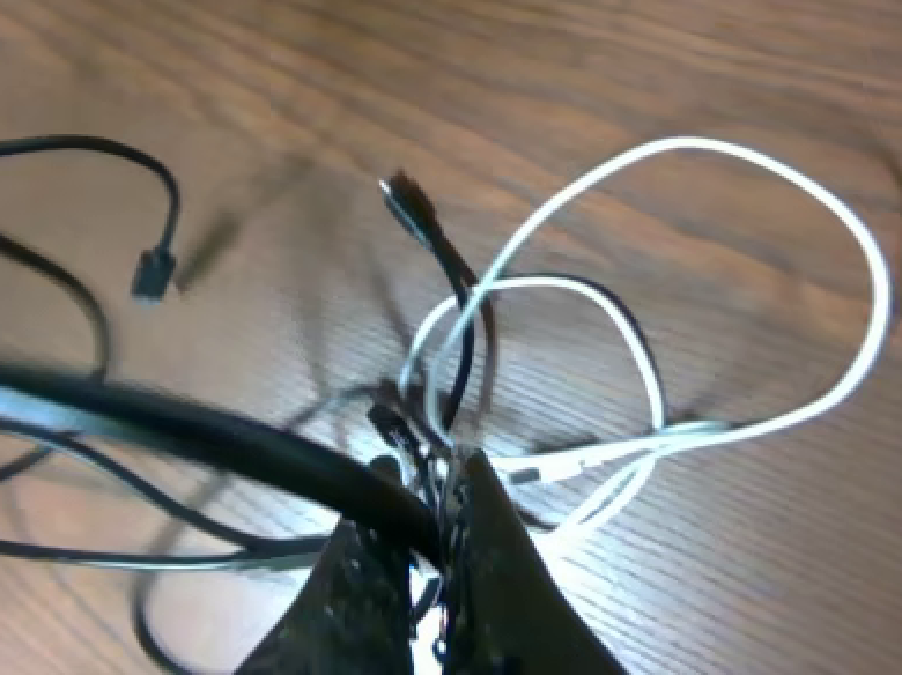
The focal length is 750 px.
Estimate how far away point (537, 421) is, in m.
0.287
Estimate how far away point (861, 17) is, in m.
0.246
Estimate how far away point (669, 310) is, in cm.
26.8
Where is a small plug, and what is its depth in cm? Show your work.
Location: (153, 269)
Opposite edges: (145, 302), (163, 247)
Span in pixels = √((163 − 145)² + (302 − 247)²) = 58 px
Actual span ≈ 2.9 cm
Depth = focal length × actual span / span in pixels = 750 × 2.9 / 58 = 37.5 cm
